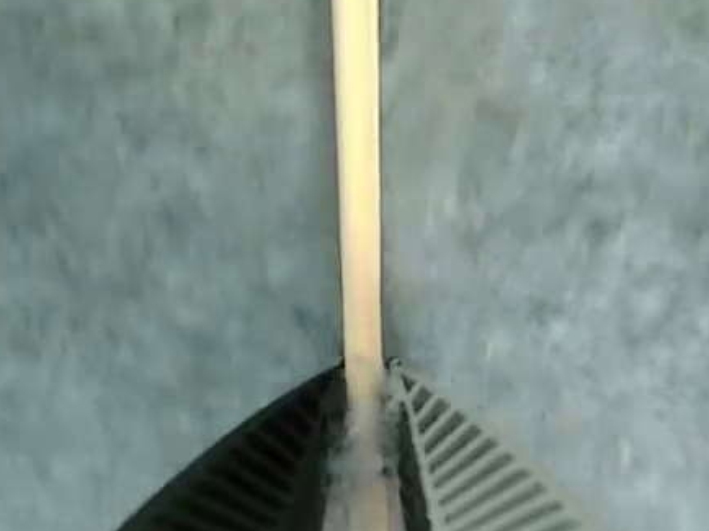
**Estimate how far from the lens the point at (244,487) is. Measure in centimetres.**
10.1 cm.

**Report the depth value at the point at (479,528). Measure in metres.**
0.092 m.

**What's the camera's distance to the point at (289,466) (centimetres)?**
10.7 cm.

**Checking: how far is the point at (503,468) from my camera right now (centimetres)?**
10.1 cm.

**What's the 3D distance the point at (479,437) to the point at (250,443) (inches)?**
1.3 in.

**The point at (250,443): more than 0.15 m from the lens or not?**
No.

